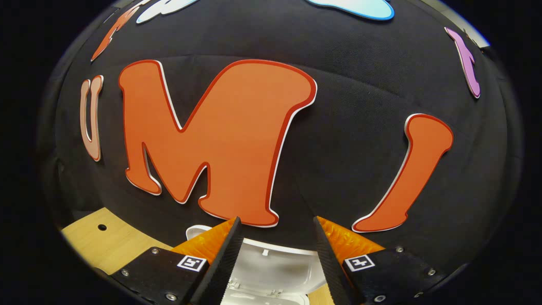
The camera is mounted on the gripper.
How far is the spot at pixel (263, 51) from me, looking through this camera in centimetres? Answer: Roughly 17.8 centimetres.
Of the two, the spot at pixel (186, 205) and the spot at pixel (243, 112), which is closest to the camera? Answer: That would be the spot at pixel (243, 112).
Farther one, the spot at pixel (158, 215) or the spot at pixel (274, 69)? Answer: Probably the spot at pixel (158, 215).
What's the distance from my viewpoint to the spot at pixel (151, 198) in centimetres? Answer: The camera is 28.7 centimetres from the spot at pixel (151, 198).
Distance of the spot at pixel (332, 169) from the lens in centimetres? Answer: The depth is 22.1 centimetres.
